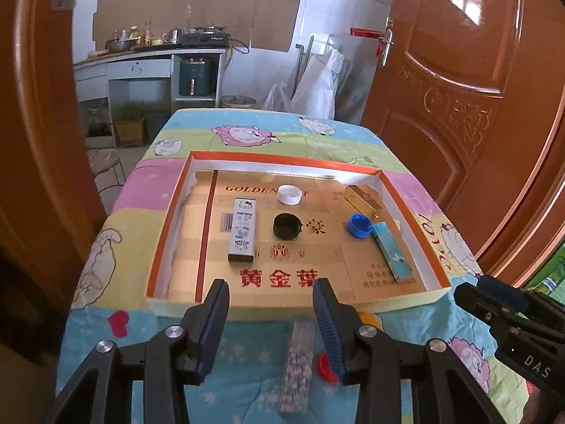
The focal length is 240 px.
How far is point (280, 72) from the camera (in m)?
1.76
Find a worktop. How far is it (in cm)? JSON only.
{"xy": [244, 420], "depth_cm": 13.1}
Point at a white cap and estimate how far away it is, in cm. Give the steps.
Pixel: (290, 194)
Opposite edges: (277, 191), (301, 198)
Size in the image = √((301 - 277)² + (198 - 191)²) = 25 px
True size ≈ 3.1 cm
Distance = focal length × true size / size in the image = 240 × 3.1 / 25 = 29.8 cm
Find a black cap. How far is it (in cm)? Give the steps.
Pixel: (286, 226)
Opposite edges: (272, 226), (302, 226)
Size in the image = 302 - 272 = 30 px
True size ≈ 3.2 cm
Distance = focal length × true size / size in the image = 240 × 3.2 / 30 = 25.6 cm
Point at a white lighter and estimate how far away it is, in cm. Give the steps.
Pixel: (242, 229)
Opposite edges: (230, 229), (255, 230)
Size in the image = √((255 - 230)² + (230 - 229)²) = 25 px
True size ≈ 2.6 cm
Distance = focal length × true size / size in the image = 240 × 2.6 / 25 = 25.0 cm
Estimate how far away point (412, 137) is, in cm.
73.3
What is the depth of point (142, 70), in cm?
119.6
